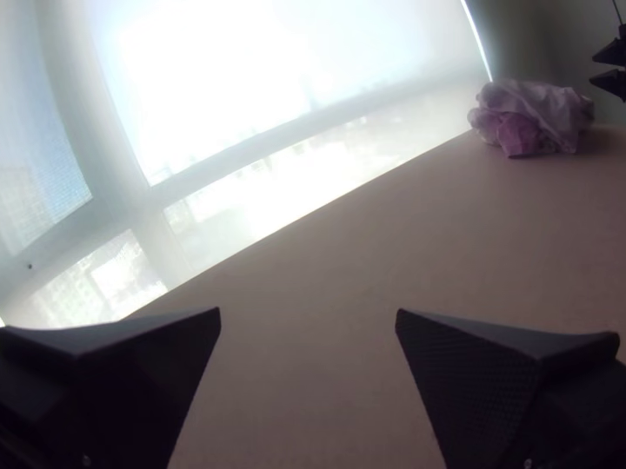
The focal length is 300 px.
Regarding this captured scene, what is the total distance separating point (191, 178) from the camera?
0.636 meters

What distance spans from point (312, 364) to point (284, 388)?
3.0 centimetres

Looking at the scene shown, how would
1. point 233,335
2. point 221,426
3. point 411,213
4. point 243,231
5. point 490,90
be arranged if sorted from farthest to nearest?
point 243,231 > point 490,90 > point 411,213 > point 233,335 > point 221,426

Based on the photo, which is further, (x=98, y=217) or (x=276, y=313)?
(x=98, y=217)

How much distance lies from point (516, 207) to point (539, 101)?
298mm

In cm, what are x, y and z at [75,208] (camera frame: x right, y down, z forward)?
(-53.5, -6.3, 51.9)

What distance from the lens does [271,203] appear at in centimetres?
73.3

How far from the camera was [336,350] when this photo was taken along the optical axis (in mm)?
228

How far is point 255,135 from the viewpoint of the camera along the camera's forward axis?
680mm

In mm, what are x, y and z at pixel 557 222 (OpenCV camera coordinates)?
(273, -15, 252)

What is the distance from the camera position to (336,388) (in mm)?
194

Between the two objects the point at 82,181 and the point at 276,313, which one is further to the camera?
the point at 82,181

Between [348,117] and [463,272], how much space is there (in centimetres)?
63.1

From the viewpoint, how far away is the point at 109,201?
0.557 m

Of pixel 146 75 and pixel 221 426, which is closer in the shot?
pixel 221 426

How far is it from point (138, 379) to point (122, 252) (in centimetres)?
66.6

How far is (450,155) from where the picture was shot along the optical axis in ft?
1.799

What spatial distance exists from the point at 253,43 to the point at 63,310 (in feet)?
2.684

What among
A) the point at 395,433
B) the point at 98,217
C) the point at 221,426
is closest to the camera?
the point at 395,433

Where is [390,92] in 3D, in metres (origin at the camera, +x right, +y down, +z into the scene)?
(0.237, -0.431, 0.817)

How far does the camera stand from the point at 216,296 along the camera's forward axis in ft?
1.227

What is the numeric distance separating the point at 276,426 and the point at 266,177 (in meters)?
0.606

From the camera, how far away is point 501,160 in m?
0.440
